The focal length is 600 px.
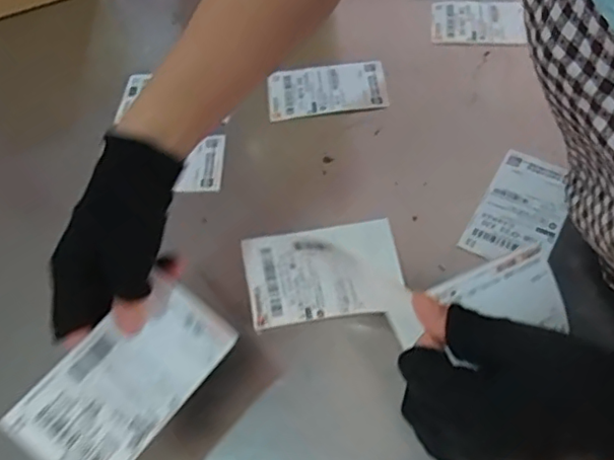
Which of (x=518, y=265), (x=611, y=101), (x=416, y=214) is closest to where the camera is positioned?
(x=611, y=101)

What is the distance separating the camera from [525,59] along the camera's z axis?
648 millimetres

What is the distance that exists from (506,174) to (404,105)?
5.28 inches

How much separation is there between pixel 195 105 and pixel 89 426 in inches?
8.45

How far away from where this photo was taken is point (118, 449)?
378 mm

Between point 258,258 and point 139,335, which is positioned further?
point 258,258

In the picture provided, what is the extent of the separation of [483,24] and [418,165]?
0.219m

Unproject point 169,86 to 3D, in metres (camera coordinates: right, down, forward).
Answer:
(-0.088, -0.093, 0.388)

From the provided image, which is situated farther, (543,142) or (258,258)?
(543,142)

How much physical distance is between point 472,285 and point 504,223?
0.778 ft

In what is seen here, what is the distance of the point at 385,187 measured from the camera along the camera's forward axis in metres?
0.579

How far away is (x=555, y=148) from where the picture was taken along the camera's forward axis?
22.92 inches

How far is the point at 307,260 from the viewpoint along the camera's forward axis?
19.57 inches

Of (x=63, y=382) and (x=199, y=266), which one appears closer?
(x=63, y=382)

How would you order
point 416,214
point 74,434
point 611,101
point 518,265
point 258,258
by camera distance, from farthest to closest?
1. point 416,214
2. point 258,258
3. point 74,434
4. point 518,265
5. point 611,101

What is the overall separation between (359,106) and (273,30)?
24.5 cm

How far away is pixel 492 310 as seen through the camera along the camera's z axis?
0.327 meters

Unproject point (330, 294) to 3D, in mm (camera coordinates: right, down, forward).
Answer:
(19, 54, 497)

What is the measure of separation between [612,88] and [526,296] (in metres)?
0.125

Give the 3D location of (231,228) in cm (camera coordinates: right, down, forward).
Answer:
(-7.2, -0.1, 57.5)

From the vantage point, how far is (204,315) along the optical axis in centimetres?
41.0

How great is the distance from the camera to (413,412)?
1.103 feet

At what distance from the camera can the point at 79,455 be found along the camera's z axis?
369mm
